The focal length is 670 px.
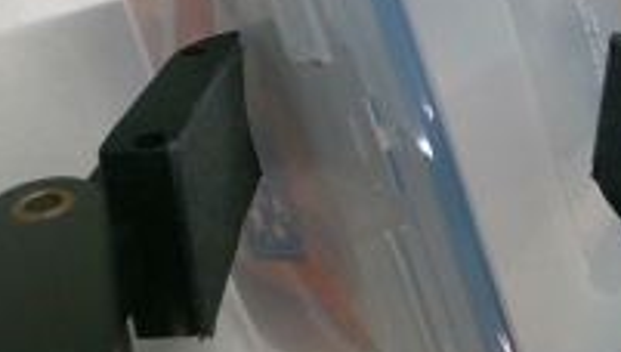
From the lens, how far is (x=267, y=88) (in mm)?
102

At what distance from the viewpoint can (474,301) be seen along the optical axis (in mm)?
91

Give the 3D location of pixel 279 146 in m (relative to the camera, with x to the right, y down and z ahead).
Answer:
(-0.004, -0.005, 0.104)

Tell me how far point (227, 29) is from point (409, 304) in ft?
0.17

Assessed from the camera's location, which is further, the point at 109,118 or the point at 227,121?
the point at 109,118

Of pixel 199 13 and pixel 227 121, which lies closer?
pixel 227 121

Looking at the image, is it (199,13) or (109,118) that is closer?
(199,13)

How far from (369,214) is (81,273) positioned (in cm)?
4.2

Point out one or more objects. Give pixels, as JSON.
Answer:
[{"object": "box", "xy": [471, 10]}]

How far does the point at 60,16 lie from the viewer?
0.496 ft

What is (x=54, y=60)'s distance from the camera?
5.80 inches

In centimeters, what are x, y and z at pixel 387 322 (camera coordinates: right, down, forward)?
(1.2, 2.1, 10.0)

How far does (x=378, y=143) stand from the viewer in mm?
89

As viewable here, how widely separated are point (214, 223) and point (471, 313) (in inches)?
1.42

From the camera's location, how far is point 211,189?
0.280 feet

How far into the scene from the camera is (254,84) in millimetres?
104

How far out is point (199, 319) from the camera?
7.9 cm

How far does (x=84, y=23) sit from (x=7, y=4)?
1.6 cm
